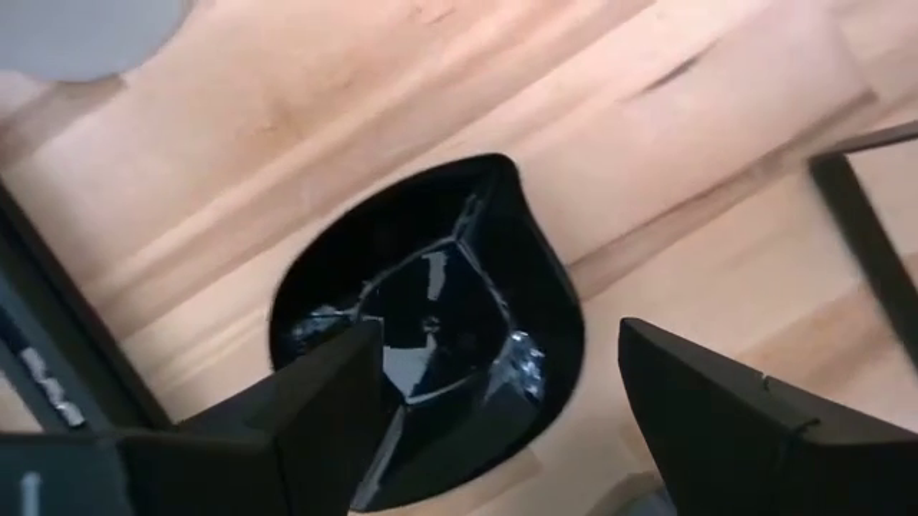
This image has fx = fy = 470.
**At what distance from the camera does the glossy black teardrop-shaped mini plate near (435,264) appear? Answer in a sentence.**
The camera's distance to the glossy black teardrop-shaped mini plate comes out to 5.8 inches.

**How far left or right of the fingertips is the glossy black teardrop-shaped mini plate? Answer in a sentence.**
Taken left-right from the claw, the glossy black teardrop-shaped mini plate is located 0.7 inches to the left.

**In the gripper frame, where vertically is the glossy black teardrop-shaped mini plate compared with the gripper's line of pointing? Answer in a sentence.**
From the hand camera's perspective, the glossy black teardrop-shaped mini plate is offset from the gripper centerline by 0.2 inches up.

